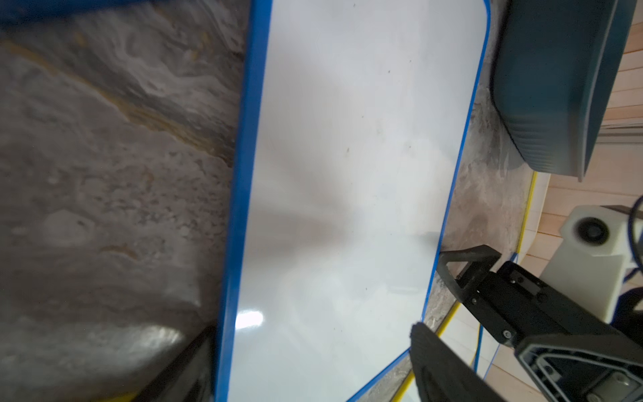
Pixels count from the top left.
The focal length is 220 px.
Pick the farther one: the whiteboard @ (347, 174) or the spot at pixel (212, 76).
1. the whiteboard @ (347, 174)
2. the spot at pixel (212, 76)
1
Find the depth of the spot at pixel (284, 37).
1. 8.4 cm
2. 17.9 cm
1
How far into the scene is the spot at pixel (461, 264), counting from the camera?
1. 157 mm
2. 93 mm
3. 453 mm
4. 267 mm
4
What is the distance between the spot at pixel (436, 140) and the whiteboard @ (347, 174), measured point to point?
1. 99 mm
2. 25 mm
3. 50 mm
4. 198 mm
1
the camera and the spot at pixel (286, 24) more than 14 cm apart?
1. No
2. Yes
1
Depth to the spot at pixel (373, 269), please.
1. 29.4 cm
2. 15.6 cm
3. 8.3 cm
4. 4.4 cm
2
